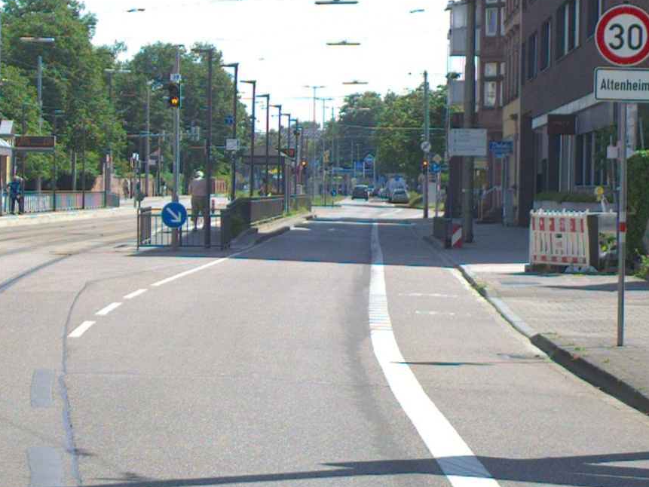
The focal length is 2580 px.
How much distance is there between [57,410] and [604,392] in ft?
17.6

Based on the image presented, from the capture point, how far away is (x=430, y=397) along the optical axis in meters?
19.6

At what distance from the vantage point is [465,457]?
1511 cm

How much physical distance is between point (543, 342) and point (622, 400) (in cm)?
775

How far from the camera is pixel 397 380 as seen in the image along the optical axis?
69.7 feet

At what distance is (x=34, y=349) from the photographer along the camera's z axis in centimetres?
2325

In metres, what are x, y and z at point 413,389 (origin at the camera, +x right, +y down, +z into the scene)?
(0.70, 1.14, 20.38)

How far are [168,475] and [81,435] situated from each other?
205 cm

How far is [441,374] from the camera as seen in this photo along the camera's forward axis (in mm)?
22195

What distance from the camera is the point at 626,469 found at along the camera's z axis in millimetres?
14881

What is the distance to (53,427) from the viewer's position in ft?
53.2

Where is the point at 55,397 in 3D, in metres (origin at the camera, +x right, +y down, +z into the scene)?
(-1.90, 1.08, 18.14)

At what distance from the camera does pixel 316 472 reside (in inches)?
549

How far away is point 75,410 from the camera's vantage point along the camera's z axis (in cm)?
1737

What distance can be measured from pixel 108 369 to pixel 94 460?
7077 millimetres

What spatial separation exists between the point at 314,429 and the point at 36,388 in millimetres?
3092

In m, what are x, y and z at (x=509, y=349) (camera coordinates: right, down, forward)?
(1.88, 1.07, 26.42)
